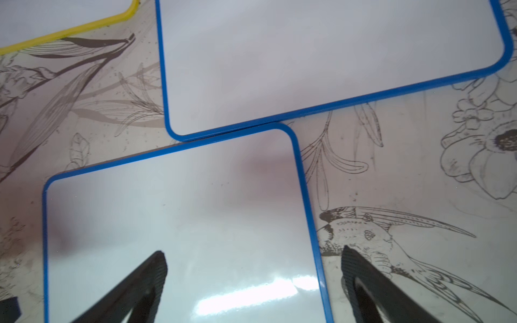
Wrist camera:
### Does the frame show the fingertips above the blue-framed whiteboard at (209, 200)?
no

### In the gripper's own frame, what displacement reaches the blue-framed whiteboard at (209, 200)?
4.6 cm to the left; 2.6 cm down; 8.0 cm forward

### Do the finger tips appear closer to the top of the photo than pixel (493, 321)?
yes

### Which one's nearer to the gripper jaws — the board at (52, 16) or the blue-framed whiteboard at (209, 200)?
blue-framed whiteboard

